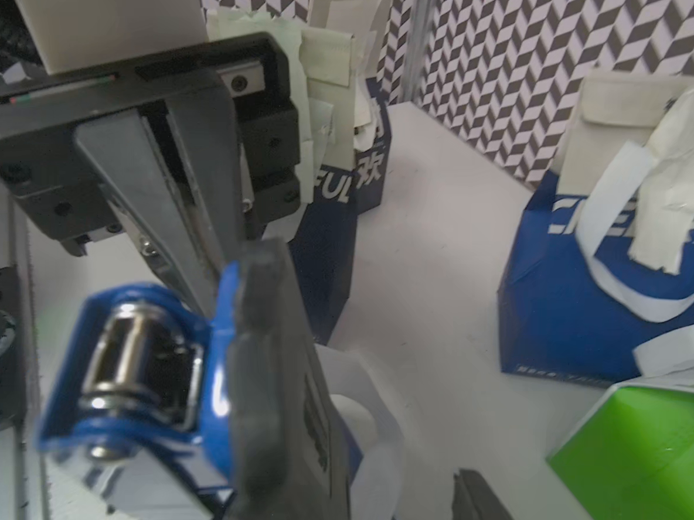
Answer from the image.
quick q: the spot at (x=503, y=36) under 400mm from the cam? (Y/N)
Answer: N.
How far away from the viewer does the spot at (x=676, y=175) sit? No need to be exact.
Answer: Close to 312mm.
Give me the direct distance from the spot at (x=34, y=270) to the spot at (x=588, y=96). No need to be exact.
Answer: Close to 584mm.
